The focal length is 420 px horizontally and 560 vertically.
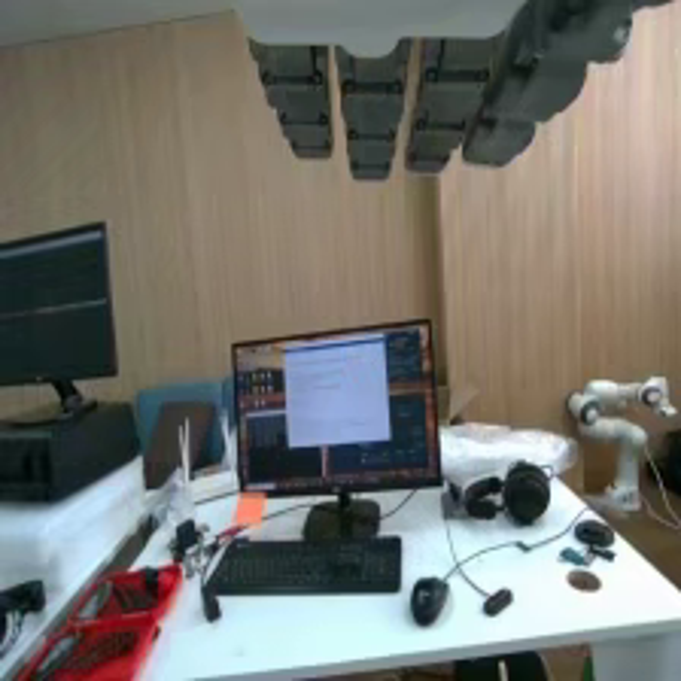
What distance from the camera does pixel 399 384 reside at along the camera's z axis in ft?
3.50

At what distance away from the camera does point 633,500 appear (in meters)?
2.50

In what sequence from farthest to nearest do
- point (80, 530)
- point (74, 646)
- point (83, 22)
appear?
point (83, 22)
point (80, 530)
point (74, 646)

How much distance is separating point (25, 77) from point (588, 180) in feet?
11.76

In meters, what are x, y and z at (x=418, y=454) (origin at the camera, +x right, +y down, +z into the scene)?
(0.184, 0.220, 1.052)

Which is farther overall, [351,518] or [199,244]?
[199,244]

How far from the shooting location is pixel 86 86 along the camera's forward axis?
8.601 ft

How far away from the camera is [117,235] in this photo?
2661mm

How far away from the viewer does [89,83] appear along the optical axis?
262.1 cm

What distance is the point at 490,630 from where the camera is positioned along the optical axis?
74.2 centimetres

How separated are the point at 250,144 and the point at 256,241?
464 millimetres

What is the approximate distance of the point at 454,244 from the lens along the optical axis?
2.54 m

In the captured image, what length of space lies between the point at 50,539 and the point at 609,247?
300.7cm

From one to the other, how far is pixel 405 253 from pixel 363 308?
1.239 feet

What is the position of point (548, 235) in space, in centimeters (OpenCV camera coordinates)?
(126.7, -48.4, 257.8)

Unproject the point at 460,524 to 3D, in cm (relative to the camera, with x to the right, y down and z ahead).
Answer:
(29.2, 35.4, 105.0)

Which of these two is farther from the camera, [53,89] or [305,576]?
[53,89]

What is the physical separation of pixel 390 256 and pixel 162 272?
1.47 m

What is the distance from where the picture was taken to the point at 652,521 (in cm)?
246.9

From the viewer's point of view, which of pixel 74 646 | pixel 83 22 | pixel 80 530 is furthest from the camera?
pixel 83 22

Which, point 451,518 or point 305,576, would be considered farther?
point 451,518

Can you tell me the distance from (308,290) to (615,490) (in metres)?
2.11

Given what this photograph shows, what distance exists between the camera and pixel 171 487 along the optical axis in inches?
44.52
